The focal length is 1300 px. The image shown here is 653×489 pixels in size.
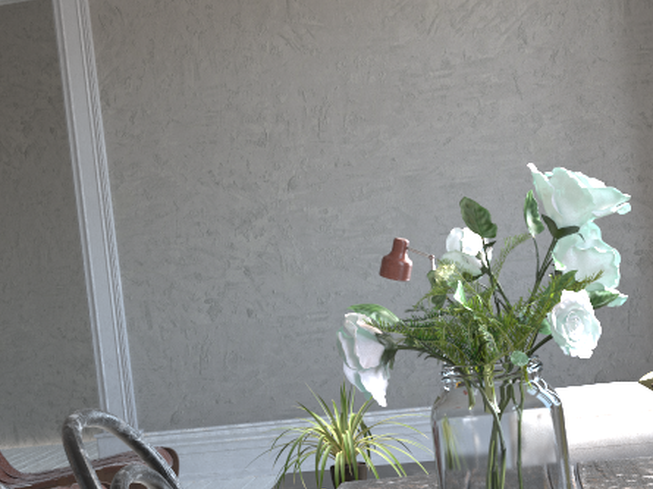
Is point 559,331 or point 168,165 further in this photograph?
point 168,165

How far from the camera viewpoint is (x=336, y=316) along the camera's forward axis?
6.86 meters

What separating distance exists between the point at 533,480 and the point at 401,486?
68 cm

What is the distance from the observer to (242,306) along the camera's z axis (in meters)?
6.93

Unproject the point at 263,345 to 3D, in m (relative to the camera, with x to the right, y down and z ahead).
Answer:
(-0.34, 0.54, 6.91)

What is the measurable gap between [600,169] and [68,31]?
2.92 metres

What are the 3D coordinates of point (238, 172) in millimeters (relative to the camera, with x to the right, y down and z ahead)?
(-472, -383, 6934)

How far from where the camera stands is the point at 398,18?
6812 mm

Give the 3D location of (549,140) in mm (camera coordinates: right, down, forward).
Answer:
(1128, -527, 6701)

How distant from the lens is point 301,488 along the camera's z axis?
182 inches

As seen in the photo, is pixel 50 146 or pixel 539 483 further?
pixel 50 146

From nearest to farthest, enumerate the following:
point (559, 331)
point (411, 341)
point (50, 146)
point (559, 331)
point (411, 341)
point (50, 146)

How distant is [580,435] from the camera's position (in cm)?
395

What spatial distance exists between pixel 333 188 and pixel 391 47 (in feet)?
2.58

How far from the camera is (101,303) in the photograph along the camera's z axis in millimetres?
7016

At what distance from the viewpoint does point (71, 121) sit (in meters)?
7.05

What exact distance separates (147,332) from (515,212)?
81.0 inches

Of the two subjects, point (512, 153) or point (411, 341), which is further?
point (512, 153)

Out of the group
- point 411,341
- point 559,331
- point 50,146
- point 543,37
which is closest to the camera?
point 559,331

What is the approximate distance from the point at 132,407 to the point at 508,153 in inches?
94.7

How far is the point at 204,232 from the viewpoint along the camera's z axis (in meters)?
6.96

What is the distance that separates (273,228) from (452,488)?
5642 mm

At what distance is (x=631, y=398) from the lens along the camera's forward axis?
4761 mm
